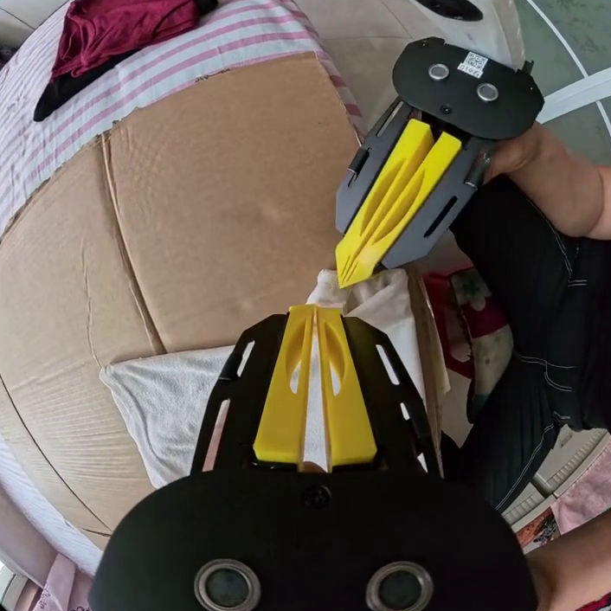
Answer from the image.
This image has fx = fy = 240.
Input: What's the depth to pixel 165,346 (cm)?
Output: 33.2
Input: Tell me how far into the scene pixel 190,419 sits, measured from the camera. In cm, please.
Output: 32.4
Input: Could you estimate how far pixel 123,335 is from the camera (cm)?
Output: 32.5
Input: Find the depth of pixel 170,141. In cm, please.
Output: 27.7
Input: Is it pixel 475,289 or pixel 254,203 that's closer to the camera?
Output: pixel 254,203
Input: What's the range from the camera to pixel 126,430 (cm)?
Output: 35.9
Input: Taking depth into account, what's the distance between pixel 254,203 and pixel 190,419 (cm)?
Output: 32.7
